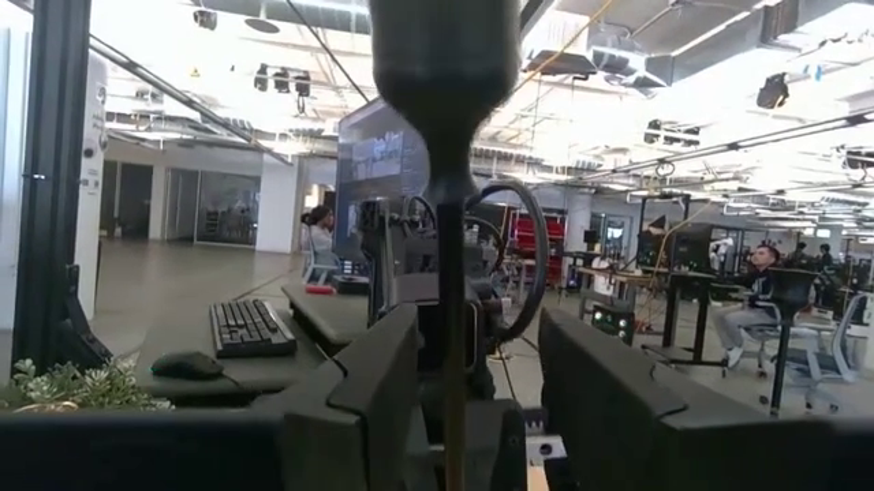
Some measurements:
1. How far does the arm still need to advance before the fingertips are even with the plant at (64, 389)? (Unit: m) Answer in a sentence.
Along the tool axis, the plant at (64, 389) sits beyond the tool tip by 0.212 m.
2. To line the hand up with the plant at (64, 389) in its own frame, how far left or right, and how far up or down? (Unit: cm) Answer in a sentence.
The gripper should go 32.7 cm to the left and 18.9 cm down.
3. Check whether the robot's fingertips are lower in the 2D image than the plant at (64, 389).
No.
